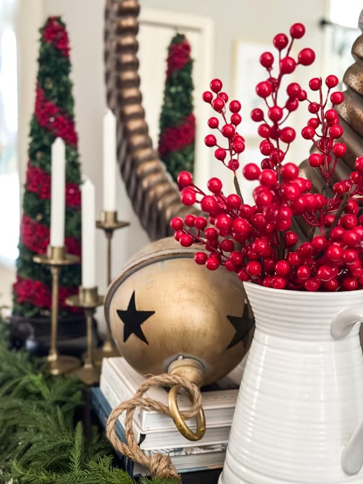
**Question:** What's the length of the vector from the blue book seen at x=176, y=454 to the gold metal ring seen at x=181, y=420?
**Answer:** Roughly 9 cm in a straight line.

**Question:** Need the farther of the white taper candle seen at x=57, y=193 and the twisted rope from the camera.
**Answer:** The white taper candle sits farther back.

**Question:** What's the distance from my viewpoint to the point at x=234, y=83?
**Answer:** Somewhere near 170 cm.

